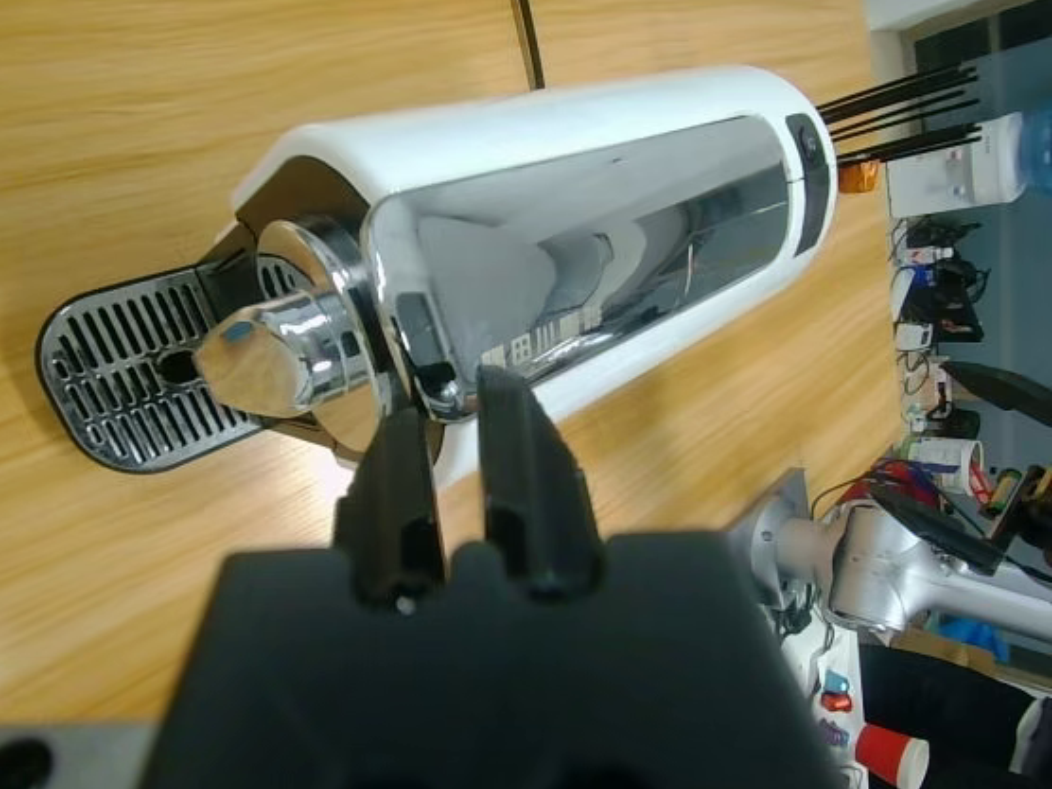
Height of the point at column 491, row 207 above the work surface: 0.205 meters.
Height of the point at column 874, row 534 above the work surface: 0.127 meters.
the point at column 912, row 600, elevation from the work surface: 0.161 meters.
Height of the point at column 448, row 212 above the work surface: 0.204 meters.
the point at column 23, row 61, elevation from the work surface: 0.000 meters.
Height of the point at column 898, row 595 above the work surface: 0.152 meters.
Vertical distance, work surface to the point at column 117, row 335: 0.025 meters.
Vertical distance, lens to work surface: 0.316 meters.
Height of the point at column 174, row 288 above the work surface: 0.026 meters.
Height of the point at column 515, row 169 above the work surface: 0.205 meters.
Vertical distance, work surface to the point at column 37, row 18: 0.000 meters.
